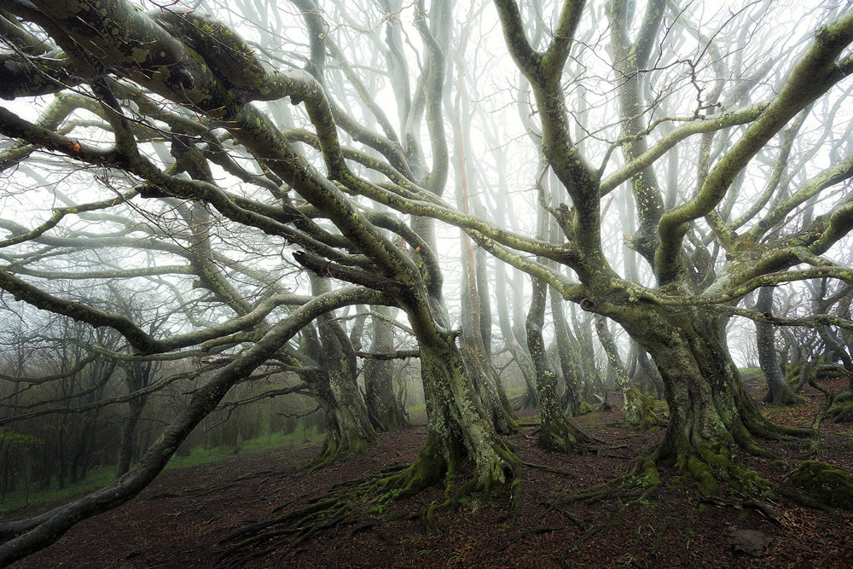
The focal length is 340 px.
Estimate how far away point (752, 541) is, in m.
2.65
